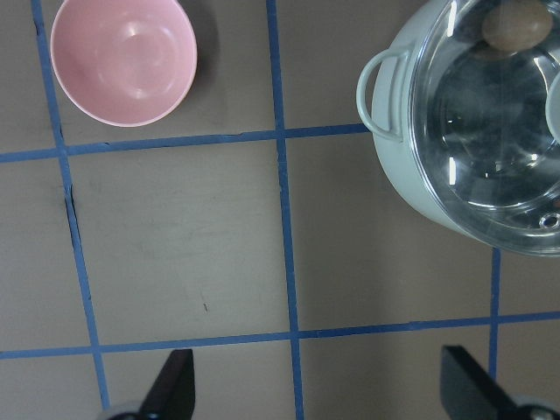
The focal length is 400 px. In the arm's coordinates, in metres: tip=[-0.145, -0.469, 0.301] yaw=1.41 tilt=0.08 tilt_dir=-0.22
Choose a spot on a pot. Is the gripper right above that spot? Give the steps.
Pot: at (390, 162)
Where the gripper would land: (294, 214)
Error right in the picture: about 0.087 m
Error up in the picture: about 0.062 m
Picture right, in the arm's axes = (cos(yaw), sin(yaw)) = (cos(1.41), sin(1.41)) = (0.160, 0.987)
Picture up, in the arm's axes = (-sin(yaw), cos(yaw)) = (-0.987, 0.160)
Move = error right * picture right + error up * picture up = 0.087 * (0.160, 0.987) + 0.062 * (-0.987, 0.160) = (-0.047, 0.096) m
Goal = tip + move = (-0.145, -0.469) + (-0.047, 0.096) = (-0.192, -0.373) m
Distance to move = sqrt((-0.047)^2 + 0.096^2) = 0.107 m
Lined up (within 0.02 m)? 0.107 >= 0.02, so no
